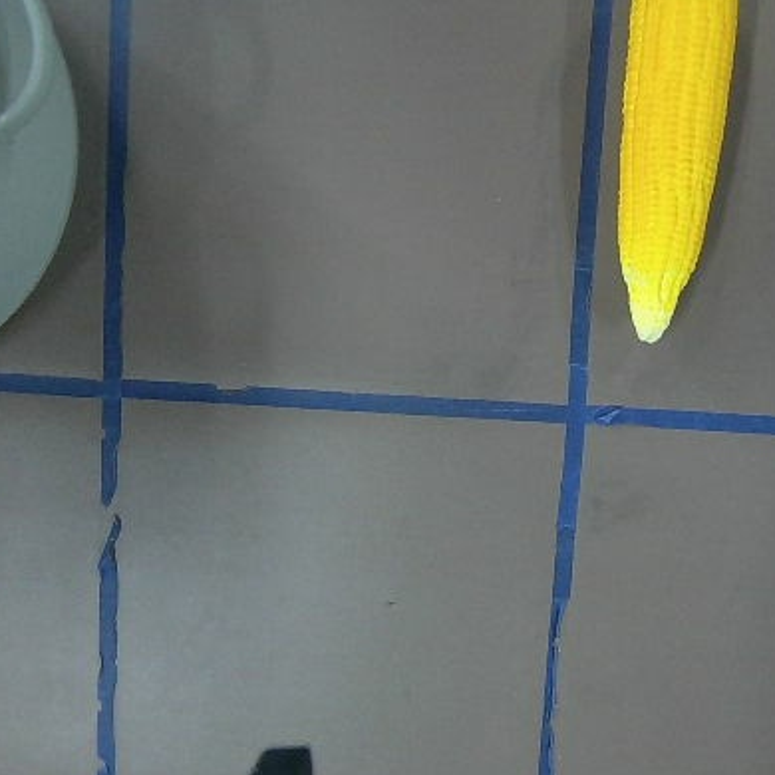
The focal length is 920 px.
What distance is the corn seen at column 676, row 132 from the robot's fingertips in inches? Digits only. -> 14
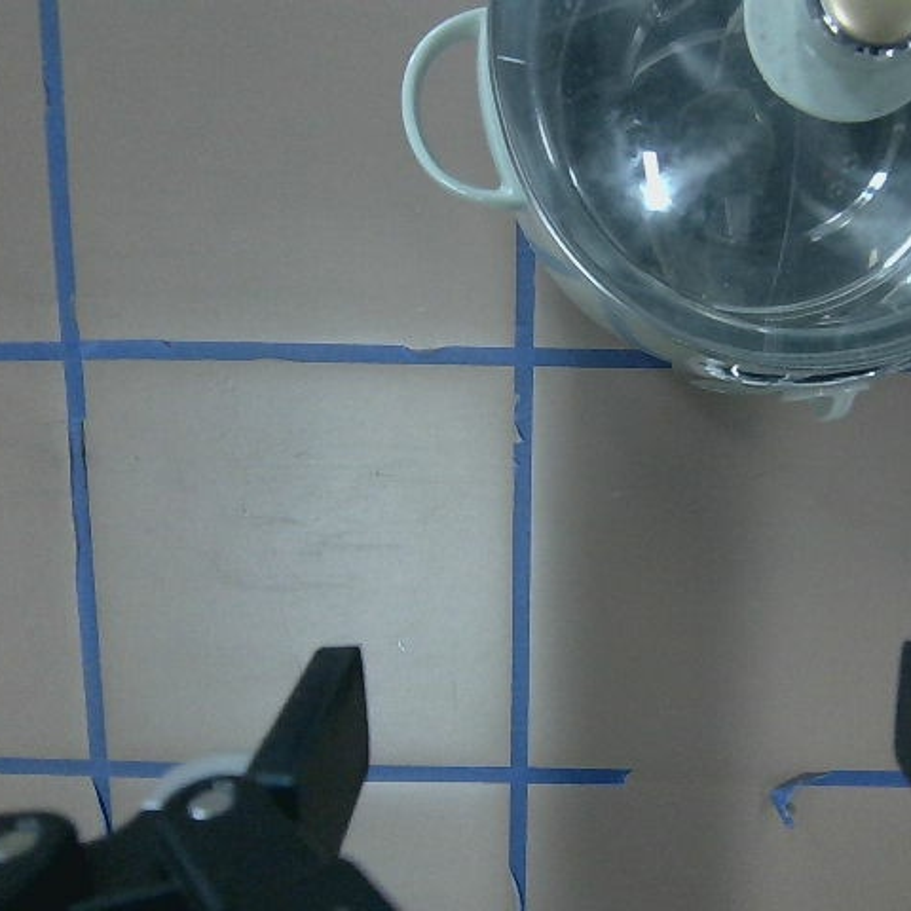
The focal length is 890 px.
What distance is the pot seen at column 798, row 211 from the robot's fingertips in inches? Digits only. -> 12
